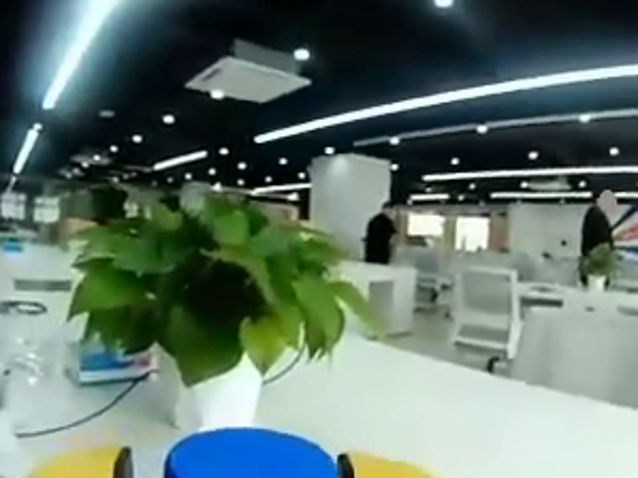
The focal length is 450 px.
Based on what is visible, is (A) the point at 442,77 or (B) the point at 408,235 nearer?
(A) the point at 442,77

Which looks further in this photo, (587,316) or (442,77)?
(442,77)

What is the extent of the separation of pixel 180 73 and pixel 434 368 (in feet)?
12.81

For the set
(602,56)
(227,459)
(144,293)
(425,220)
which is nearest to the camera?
(227,459)

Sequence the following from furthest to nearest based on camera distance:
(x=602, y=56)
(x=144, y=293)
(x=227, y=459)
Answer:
(x=602, y=56) → (x=144, y=293) → (x=227, y=459)

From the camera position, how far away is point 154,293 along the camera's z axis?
1.511 feet

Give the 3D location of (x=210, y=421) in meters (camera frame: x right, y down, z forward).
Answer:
(-0.136, 0.242, 0.549)

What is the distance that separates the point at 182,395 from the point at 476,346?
2.44m

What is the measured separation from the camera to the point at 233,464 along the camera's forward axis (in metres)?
0.09

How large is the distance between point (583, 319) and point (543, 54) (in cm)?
312.5

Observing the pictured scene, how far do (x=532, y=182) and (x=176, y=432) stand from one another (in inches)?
218.71

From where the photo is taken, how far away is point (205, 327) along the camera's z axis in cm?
47.6

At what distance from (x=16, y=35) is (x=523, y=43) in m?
4.25

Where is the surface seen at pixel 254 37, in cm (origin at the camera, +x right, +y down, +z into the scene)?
(-47.6, -165.5, 342.4)

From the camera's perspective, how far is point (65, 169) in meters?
4.90

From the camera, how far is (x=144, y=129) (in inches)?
201.56

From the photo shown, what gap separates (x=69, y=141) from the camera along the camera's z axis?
4.93 metres

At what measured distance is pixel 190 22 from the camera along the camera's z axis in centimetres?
318.6

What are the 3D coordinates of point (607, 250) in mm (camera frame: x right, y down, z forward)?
(2371, 95, 3146)

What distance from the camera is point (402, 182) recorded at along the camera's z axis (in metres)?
5.56

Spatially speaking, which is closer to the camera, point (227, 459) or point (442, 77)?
point (227, 459)

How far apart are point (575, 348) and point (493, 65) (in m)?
3.27

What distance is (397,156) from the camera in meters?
5.62
